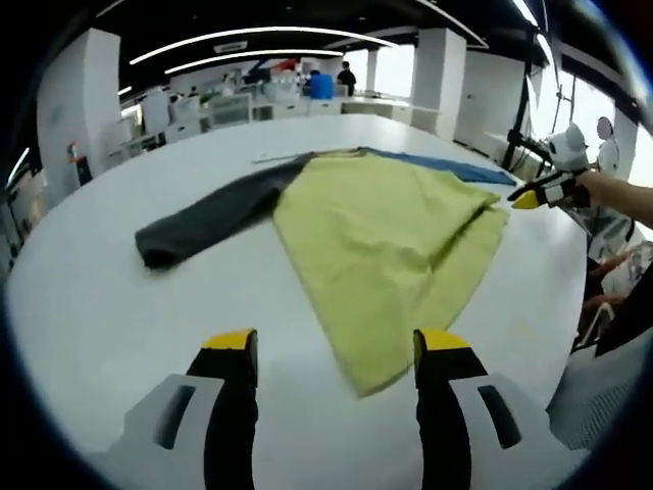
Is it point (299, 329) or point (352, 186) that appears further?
point (352, 186)

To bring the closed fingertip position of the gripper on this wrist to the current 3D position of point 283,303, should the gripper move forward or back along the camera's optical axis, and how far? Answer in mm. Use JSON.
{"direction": "forward", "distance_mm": 43}

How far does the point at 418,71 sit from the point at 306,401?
496.1cm

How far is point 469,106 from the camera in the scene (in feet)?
11.48

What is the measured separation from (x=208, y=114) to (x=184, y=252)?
213.5 cm

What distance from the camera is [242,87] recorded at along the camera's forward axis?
450.4 cm

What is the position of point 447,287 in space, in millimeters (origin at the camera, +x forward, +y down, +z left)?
(182, 44, -106)

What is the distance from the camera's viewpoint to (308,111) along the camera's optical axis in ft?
6.73

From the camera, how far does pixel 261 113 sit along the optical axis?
203.8cm

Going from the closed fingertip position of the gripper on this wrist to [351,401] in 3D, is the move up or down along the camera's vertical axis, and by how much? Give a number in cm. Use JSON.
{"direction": "down", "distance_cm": 5.3}

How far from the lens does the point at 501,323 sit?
0.15m

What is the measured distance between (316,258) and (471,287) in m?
0.16

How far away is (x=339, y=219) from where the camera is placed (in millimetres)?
254

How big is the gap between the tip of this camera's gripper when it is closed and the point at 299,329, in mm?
40

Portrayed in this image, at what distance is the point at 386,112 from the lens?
260.7 cm

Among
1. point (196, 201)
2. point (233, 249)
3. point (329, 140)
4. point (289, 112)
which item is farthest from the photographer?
point (289, 112)

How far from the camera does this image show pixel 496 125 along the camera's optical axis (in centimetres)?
313.5

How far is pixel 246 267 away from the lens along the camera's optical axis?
7.69 inches

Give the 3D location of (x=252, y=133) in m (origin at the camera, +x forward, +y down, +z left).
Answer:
(0.649, -0.372, 0.288)

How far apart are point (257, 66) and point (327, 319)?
6.93 m

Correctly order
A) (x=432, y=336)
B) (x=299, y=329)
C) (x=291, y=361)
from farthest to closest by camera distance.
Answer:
(x=299, y=329)
(x=291, y=361)
(x=432, y=336)

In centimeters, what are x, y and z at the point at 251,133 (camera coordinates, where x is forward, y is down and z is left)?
(64.9, -37.2, 29.2)

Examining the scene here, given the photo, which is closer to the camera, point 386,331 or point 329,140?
point 386,331

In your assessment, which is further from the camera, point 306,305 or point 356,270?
point 356,270

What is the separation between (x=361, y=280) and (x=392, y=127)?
2.690 ft

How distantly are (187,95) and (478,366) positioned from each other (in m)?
7.25

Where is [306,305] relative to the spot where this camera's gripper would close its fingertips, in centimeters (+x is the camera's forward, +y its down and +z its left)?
(4.4, 0.2, 2.1)
